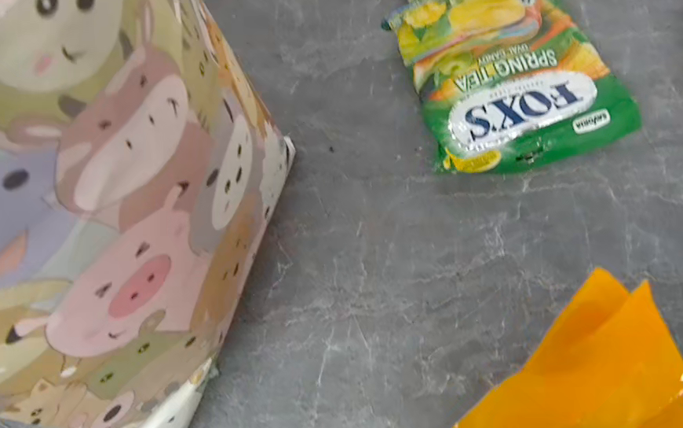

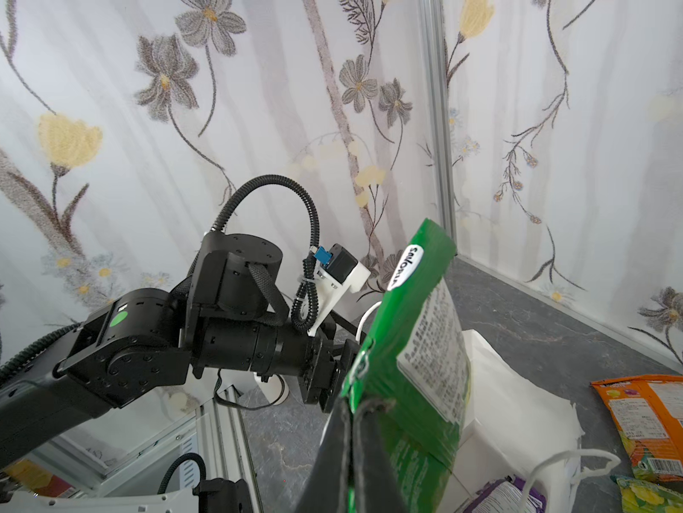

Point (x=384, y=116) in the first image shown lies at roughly 38.6cm from the camera.
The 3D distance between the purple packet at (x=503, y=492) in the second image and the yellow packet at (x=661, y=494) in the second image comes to 20.1cm.
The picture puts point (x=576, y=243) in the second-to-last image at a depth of 31.9cm.
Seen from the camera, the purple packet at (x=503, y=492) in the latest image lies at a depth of 37.8cm.
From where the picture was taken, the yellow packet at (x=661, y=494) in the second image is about 36.5cm away.
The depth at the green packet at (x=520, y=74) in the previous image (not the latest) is 33.4cm.
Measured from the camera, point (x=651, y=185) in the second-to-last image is 32.1cm away.
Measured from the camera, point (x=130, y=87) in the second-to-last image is 15.4cm away.
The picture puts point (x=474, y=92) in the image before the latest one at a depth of 33.7cm.
